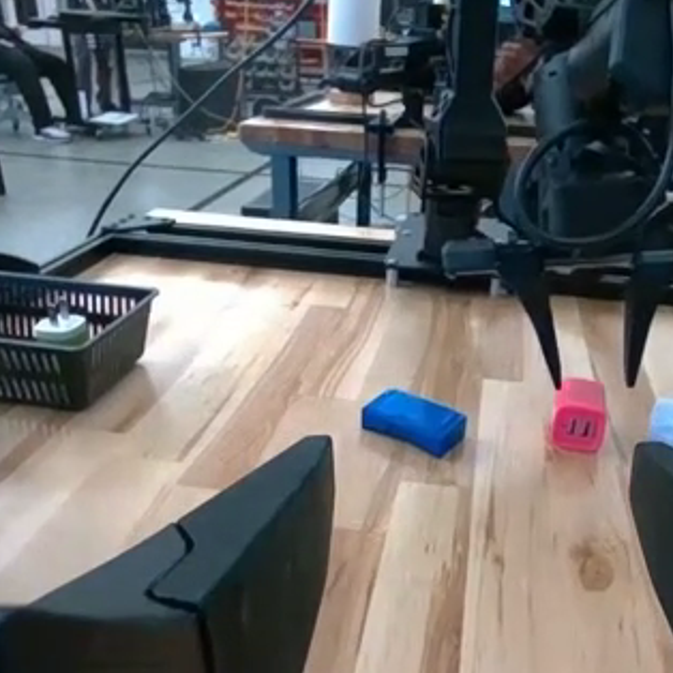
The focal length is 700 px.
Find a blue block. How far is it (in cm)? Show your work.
Position in the image: (404, 416)
Edge pixels: (367, 403), (461, 439)
Size in the image = sqrt((461 - 367)^2 + (439 - 403)^2) = 101 px
Real size ≈ 6.6 cm
Distance from the camera = focal length * real size / size in the image = 700 * 6.6 / 101 = 45.7 cm
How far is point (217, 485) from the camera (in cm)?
39.9
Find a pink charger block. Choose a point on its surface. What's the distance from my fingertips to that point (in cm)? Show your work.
Where the fingertips would meet: pixel (484, 483), depth ≈ 11.0 cm
Pink charger block: pixel (579, 399), depth ≈ 44.5 cm
Ahead = object depth - fingertip depth = 44.5 - 11.0 = 33.5 cm
Right of the fingertips ≈ 9.2 cm
Down from the fingertips ≈ 0.5 cm
Straight-line distance = sqrt(ahead^2 + right^2 + down^2) = sqrt(33.5^2 + 9.2^2 + 0.5^2) = 34.7 cm
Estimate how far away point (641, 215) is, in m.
0.360
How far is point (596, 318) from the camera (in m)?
0.662
